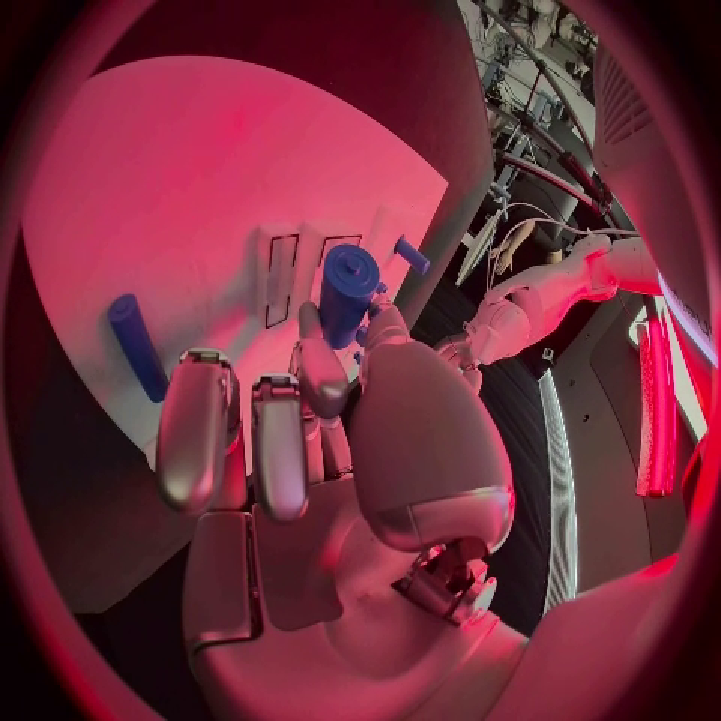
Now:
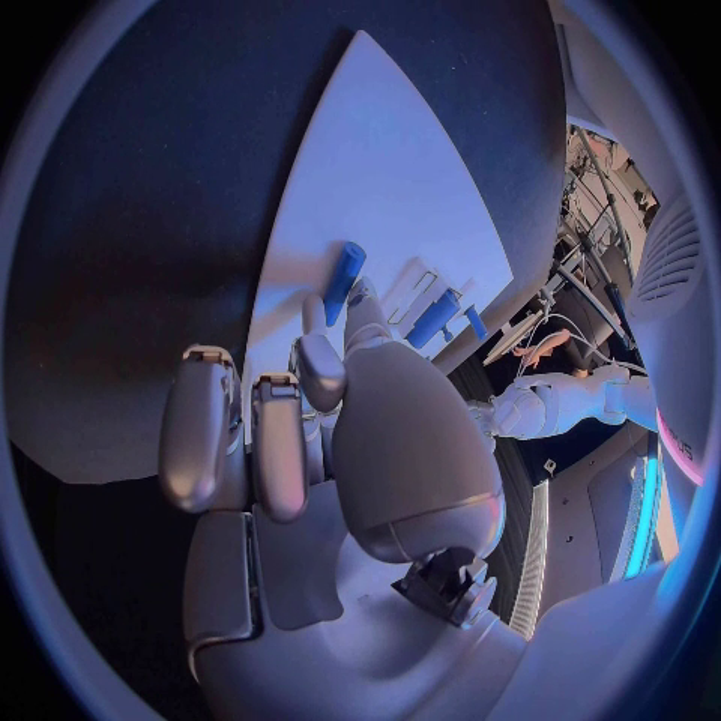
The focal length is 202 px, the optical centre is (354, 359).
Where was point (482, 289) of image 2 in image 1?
[409, 212]
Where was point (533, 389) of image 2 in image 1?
[509, 298]
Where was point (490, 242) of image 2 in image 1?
[386, 150]
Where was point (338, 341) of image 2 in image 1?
hidden
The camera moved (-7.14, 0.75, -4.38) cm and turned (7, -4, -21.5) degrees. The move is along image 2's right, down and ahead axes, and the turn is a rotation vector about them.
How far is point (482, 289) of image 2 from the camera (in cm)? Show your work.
Same point in image 1: (409, 212)
Lens distortion: too large to triangulate
Depth by eye ≈ 25.9 cm
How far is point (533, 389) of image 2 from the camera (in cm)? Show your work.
Same point in image 1: (509, 298)
Lens distortion: too large to triangulate
Depth by eye ≈ 33.2 cm
